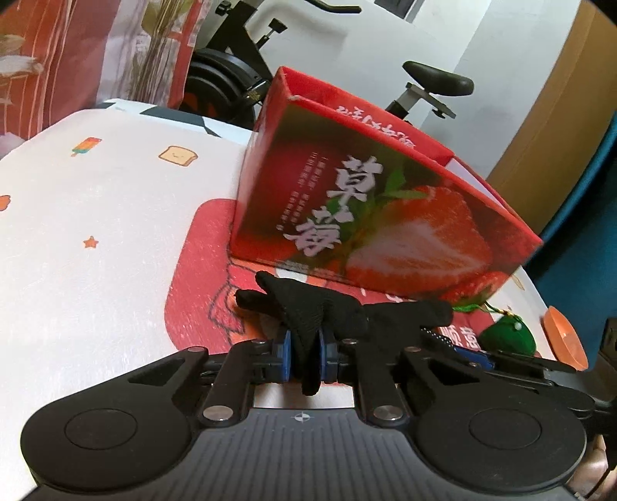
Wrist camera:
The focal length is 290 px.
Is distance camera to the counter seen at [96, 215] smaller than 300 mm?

yes

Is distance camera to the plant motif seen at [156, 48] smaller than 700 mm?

yes

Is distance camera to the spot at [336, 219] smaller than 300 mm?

yes

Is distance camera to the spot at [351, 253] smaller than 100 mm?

no

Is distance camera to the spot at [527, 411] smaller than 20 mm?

no

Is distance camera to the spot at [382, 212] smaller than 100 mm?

no

